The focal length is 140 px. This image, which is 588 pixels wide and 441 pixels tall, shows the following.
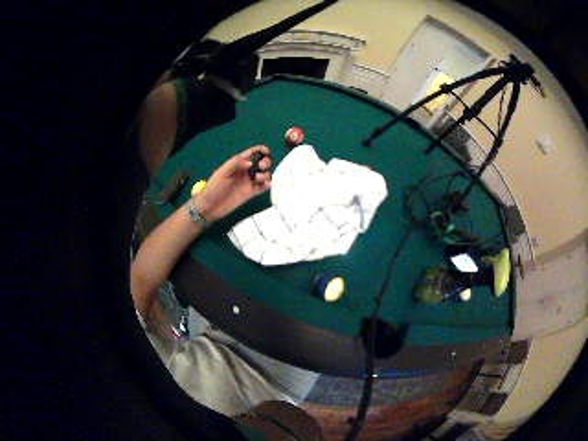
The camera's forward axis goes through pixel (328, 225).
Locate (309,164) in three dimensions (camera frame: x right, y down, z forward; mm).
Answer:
(-56, -177, 382)

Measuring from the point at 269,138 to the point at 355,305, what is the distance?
58.9 cm

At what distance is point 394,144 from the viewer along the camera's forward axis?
56.4 cm

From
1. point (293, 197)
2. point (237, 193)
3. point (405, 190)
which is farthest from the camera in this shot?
point (405, 190)

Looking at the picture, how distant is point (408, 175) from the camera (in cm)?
49.6

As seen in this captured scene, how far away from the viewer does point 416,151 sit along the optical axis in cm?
59.0

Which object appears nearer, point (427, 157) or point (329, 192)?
point (329, 192)

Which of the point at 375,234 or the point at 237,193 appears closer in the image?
the point at 237,193

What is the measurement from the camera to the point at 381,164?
0.482 meters

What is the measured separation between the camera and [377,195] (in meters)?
0.356

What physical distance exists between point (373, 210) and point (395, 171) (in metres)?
0.259

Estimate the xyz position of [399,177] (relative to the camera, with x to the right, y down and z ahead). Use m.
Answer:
(0.269, -0.183, 0.477)

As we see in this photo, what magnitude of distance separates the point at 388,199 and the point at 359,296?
30.4 centimetres

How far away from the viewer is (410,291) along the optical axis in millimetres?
320

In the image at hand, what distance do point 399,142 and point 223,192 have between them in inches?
29.76

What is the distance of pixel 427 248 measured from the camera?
0.378m

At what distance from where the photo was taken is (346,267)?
0.319 meters

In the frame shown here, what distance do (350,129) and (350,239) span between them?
506 millimetres

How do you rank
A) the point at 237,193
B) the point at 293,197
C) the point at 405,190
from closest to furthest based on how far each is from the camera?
the point at 237,193, the point at 293,197, the point at 405,190

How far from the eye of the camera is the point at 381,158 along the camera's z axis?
1.626ft

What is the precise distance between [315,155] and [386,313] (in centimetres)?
48.2

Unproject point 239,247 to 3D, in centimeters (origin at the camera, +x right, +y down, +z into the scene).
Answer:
(-19.6, 4.8, 27.0)
